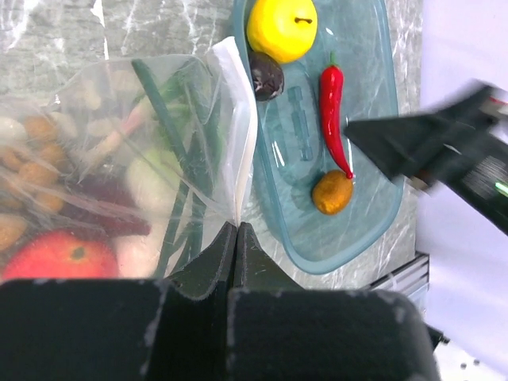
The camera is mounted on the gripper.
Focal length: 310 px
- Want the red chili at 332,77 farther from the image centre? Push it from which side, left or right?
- left
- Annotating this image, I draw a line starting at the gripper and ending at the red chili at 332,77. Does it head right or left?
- right
